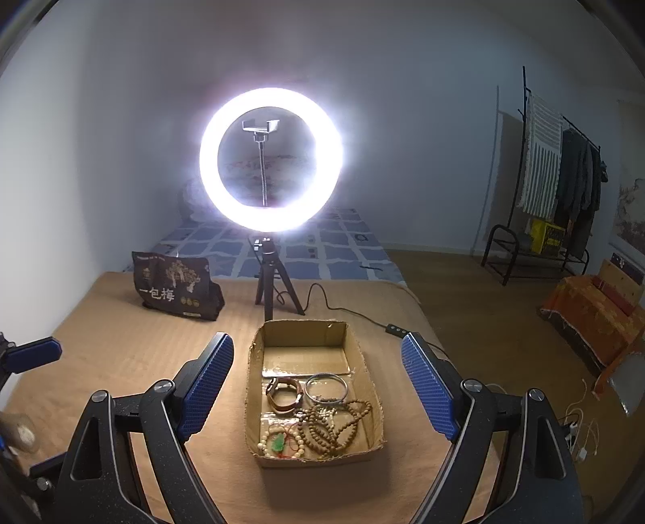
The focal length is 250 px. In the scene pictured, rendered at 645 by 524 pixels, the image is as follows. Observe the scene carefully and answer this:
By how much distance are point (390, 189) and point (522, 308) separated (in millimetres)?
1232

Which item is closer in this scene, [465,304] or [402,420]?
[402,420]

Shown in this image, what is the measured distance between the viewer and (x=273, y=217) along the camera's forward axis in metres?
0.434

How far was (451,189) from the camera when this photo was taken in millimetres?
1643

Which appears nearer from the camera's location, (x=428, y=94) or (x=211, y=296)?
(x=211, y=296)

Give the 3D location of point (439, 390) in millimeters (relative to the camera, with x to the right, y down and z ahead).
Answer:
(42, 42, 70)

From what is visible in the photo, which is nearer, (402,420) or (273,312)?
(402,420)

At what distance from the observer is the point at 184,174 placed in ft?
3.673

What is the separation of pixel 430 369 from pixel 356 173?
1683 millimetres

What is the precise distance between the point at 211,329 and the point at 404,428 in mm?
423

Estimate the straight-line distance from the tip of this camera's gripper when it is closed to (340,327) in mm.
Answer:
339

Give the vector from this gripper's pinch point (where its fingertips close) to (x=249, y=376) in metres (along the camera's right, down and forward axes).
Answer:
(-0.100, 0.122, 0.200)

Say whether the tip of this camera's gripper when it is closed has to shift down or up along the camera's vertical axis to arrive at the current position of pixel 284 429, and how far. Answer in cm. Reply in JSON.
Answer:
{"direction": "down", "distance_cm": 19.1}

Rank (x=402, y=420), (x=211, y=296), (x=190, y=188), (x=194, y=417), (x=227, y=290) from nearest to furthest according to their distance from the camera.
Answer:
(x=194, y=417)
(x=402, y=420)
(x=211, y=296)
(x=227, y=290)
(x=190, y=188)

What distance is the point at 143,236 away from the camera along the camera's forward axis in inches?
33.22

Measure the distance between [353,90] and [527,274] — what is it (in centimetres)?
198.6

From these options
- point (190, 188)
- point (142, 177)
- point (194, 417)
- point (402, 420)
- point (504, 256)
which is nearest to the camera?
point (194, 417)

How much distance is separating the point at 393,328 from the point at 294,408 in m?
0.282

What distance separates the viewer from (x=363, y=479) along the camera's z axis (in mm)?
237

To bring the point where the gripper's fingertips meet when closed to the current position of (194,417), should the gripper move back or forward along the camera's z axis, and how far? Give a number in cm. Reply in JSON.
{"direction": "back", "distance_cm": 6.2}

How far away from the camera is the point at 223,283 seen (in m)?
0.662

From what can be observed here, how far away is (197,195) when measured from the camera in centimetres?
110.8

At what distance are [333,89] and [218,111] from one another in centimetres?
134.3

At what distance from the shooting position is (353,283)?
71.1 centimetres

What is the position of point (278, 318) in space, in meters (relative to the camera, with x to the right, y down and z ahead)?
(-0.089, 0.114, 0.552)

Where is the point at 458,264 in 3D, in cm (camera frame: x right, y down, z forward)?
(109.4, -2.7, 169.8)

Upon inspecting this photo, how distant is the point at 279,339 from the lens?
0.454 metres
